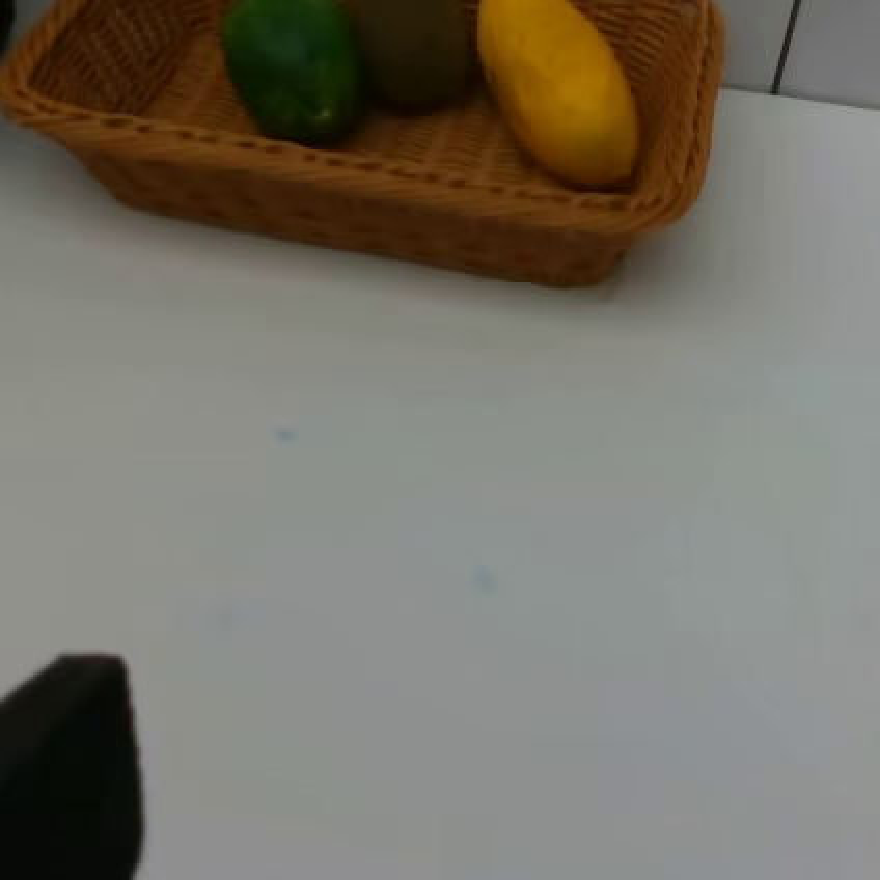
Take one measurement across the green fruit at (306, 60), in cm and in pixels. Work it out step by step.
Real span ≈ 5.7 cm
Edges: (232, 79), (353, 49)
Span in the image = √((353 − 232)² + (79 − 49)²) = 125 px
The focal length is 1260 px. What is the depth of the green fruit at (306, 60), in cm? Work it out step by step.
Distance = focal length × real span / span in the image = 1260 × 5.7 / 125 = 57.5 cm
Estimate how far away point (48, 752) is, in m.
0.11
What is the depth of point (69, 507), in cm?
46.3
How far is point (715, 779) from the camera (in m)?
0.41
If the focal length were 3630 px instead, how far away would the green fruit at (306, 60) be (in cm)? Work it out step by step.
Distance = focal length × real span / span in the image = 3630 × 5.7 / 125 = 165.5 cm
